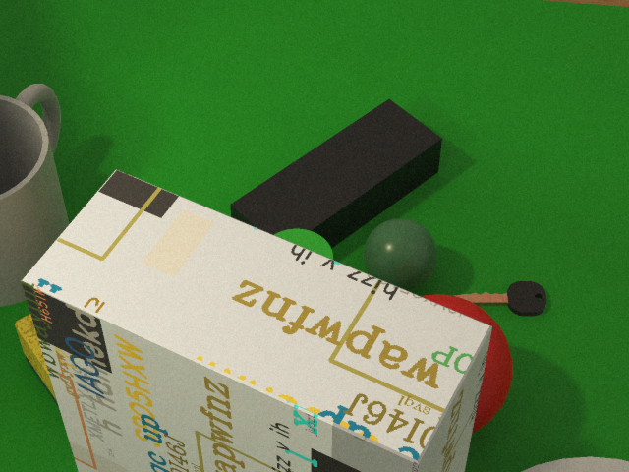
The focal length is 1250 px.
the ball at pixel [401, 254] depth value = 65 centimeters
the block at pixel [346, 177] camera range = 69 centimeters
real distance the ball at pixel [401, 254] to the spot at [202, 106] = 19 centimeters
the mug at pixel [34, 197] distance from viewpoint = 63 centimeters
the key at pixel [514, 298] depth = 67 centimeters
